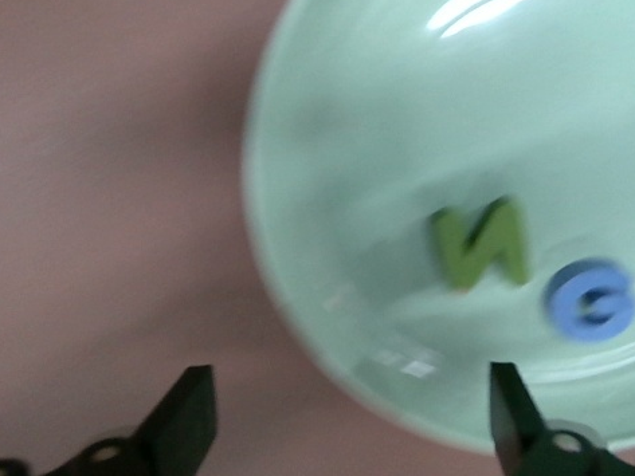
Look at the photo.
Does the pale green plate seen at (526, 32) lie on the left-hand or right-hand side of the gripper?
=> Pretty sure it's right.
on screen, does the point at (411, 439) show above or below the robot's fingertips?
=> The point at (411, 439) appears below the robot's fingertips in the picture.
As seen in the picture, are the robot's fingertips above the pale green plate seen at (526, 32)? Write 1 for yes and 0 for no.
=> 0.
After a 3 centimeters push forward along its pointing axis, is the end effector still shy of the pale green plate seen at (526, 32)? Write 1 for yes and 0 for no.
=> 0
